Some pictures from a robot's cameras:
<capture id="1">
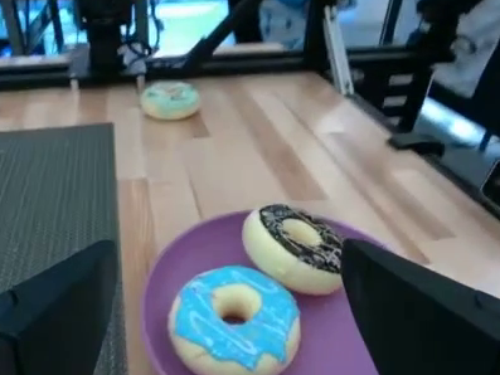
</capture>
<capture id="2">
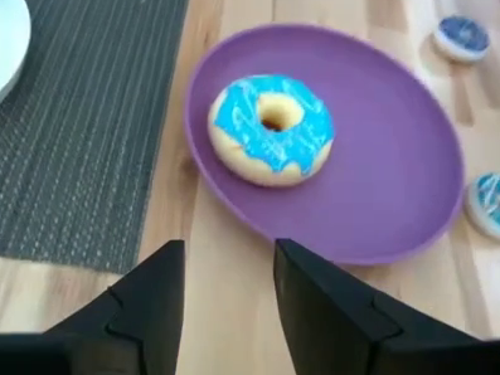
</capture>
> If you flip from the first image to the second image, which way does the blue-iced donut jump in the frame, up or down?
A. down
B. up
B. up
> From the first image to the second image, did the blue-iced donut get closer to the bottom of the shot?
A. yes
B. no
B. no
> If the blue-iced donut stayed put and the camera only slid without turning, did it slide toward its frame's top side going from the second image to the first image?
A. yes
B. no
A. yes
